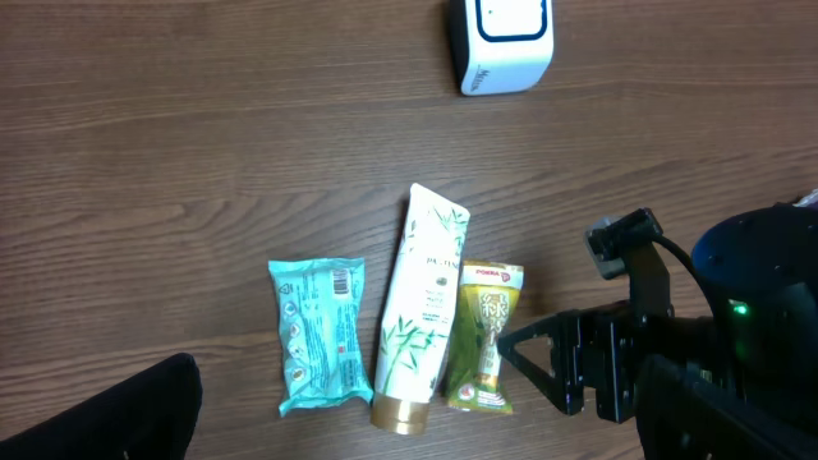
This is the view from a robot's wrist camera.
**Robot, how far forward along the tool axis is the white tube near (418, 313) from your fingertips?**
In the gripper's forward direction, the gap from the tips to the white tube near (418, 313) measures 22.5 centimeters.

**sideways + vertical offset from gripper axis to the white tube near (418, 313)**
To line the gripper up with the white tube near (418, 313) in its own frame, it should move 0.7 centimeters right and 15.3 centimeters down.

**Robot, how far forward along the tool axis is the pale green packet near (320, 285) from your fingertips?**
In the gripper's forward direction, the gap from the tips to the pale green packet near (320, 285) measures 23.6 centimeters.

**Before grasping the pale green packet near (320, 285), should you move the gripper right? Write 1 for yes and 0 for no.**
0

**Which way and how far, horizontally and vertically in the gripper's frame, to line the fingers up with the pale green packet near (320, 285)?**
The alignment correction needed for the pale green packet near (320, 285) in the tool frame is 7.9 centimeters left and 13.1 centimeters down.

